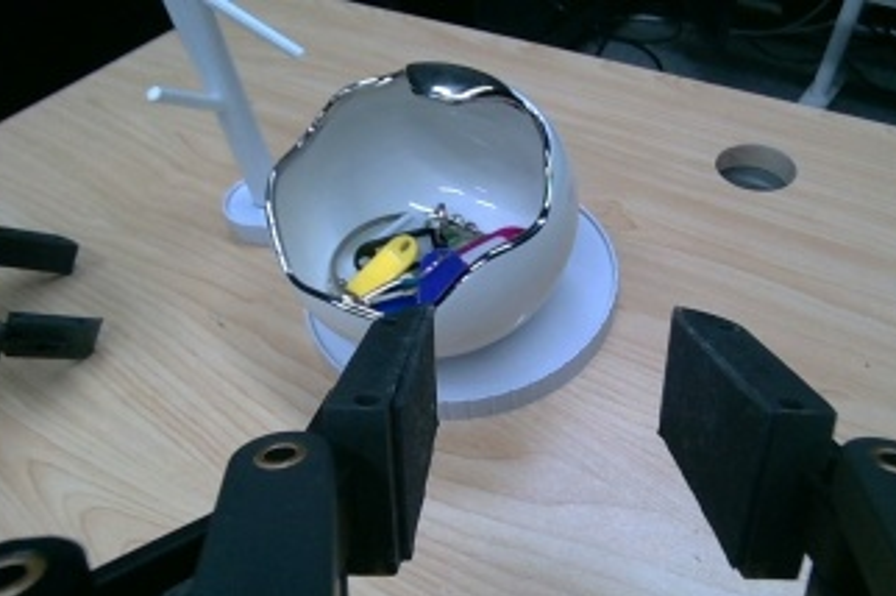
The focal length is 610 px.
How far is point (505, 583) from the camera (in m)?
0.239
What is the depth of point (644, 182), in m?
0.386
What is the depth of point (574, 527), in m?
0.251
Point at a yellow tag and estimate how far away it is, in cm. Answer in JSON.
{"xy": [393, 257], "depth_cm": 29.2}
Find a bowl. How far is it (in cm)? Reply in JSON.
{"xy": [424, 187], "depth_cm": 32.2}
